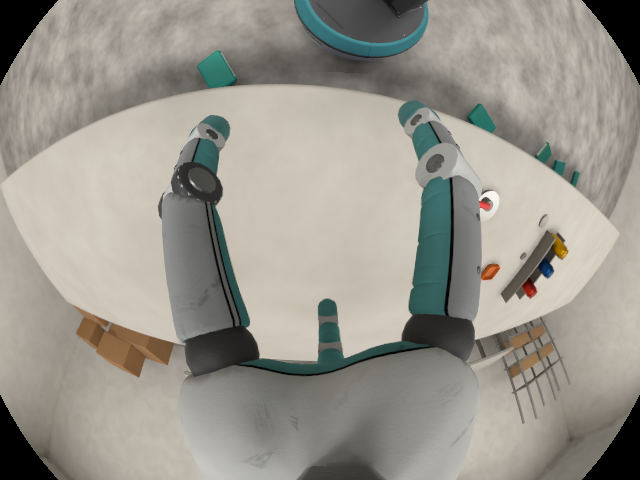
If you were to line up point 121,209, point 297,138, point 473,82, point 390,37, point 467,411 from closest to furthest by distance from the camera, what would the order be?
point 467,411
point 297,138
point 121,209
point 390,37
point 473,82

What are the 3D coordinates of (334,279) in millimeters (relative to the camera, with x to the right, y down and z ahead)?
(38, 103, 551)

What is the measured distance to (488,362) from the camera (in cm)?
201.9

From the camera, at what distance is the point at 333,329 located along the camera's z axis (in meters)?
0.162

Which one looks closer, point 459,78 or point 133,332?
point 459,78

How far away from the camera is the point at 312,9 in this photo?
19.19 inches

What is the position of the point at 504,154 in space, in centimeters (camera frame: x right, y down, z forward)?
(41.3, -19.1, 32.6)

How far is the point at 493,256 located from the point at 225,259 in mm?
759

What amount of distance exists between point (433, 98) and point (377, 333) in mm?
1272

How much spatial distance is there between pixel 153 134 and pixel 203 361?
0.448 m

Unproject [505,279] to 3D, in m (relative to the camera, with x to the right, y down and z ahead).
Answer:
(0.752, 0.160, 0.628)

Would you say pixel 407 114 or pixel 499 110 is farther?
pixel 499 110

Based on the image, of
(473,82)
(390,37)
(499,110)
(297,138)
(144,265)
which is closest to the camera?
(297,138)

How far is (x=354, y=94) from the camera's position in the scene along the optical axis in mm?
280

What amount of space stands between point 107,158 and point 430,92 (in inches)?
56.39

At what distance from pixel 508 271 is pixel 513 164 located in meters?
0.479

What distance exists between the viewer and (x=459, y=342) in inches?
1.36

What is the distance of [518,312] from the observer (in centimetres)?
90.3

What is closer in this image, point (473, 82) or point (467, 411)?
point (467, 411)

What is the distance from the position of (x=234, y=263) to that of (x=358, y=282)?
1.075 ft

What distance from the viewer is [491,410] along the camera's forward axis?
227.7 centimetres

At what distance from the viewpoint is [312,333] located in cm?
75.1

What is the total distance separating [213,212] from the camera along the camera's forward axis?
0.183ft
